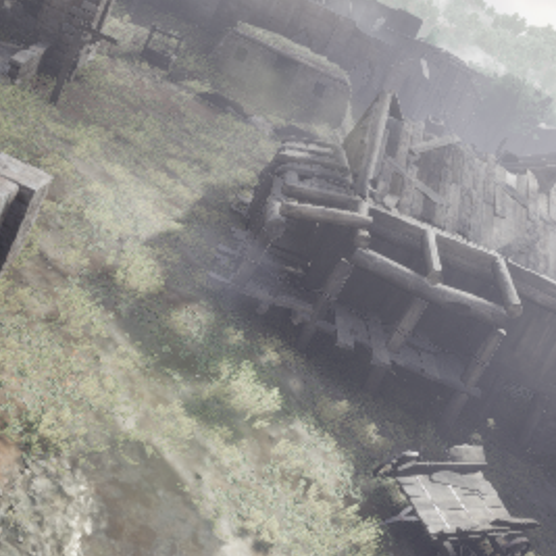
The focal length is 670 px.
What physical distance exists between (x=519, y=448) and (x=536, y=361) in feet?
9.34

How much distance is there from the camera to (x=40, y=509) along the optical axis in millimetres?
10888

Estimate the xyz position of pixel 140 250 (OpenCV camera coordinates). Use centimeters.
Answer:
(-376, -82, 1811)

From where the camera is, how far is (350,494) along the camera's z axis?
15.2 m

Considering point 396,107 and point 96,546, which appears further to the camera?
point 396,107

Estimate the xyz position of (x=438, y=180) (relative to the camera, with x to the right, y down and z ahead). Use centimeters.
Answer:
(533, -337, 2229)

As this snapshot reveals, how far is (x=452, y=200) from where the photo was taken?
21.9m

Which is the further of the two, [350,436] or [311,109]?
[311,109]

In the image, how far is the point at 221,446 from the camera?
14.2 metres

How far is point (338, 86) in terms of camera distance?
136ft

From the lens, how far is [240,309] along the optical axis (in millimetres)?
18951

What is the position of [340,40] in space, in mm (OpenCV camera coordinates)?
(4680, -17824, 47828)

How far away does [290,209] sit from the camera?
18.3 metres

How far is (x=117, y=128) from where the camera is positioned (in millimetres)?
26017

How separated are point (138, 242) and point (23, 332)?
214 inches

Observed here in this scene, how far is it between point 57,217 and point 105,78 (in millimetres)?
16156

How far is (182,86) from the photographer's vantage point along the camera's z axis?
118 ft

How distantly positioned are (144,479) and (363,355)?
30.9ft

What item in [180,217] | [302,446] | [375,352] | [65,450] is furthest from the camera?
[180,217]

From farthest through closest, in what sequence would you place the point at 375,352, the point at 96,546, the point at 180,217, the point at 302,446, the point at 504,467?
the point at 180,217
the point at 504,467
the point at 375,352
the point at 302,446
the point at 96,546

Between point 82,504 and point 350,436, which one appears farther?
point 350,436

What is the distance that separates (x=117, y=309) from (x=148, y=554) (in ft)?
19.9

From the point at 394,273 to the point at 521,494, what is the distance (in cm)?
701
